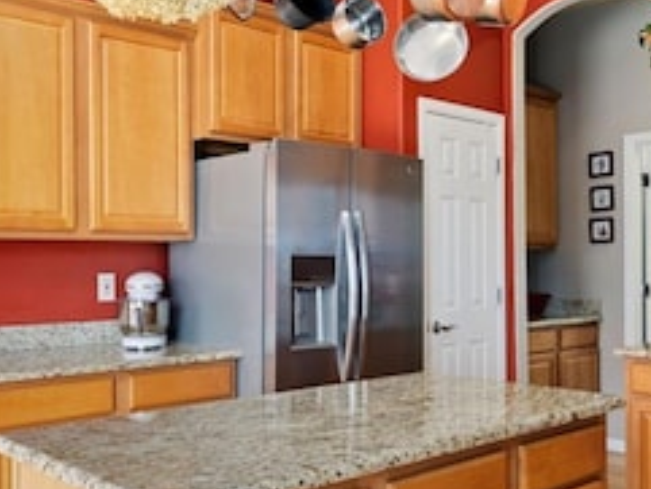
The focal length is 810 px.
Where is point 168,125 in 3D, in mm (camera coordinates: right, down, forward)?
(-686, -517, 3570)

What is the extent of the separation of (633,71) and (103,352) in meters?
4.03

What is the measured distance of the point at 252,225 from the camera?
3437 mm

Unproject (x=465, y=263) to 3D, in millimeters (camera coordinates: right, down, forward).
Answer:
(785, 110, 4543)

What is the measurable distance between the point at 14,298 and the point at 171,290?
0.71 metres

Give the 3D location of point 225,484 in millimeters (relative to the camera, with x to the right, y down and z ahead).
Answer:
(-172, 415, 1392)

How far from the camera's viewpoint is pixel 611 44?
18.4ft

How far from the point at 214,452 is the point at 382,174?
2.36 meters

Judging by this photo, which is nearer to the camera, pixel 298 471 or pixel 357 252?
pixel 298 471

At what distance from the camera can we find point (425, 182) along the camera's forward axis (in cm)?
427

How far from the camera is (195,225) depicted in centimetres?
369

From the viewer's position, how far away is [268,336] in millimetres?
3354

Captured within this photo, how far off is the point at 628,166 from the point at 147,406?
3789 mm

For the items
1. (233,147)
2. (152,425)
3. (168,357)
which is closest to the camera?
(152,425)

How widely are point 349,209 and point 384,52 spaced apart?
3.63 feet

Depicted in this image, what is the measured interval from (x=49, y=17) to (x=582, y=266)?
4.03 metres

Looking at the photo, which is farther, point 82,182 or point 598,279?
point 598,279

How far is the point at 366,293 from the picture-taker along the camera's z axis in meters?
3.62

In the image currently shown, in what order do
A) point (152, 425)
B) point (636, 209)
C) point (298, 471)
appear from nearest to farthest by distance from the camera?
point (298, 471), point (152, 425), point (636, 209)

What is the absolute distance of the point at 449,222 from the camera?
4.47 meters

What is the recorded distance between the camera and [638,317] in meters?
5.39

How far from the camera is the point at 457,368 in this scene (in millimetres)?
4493

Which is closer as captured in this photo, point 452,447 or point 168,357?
point 452,447
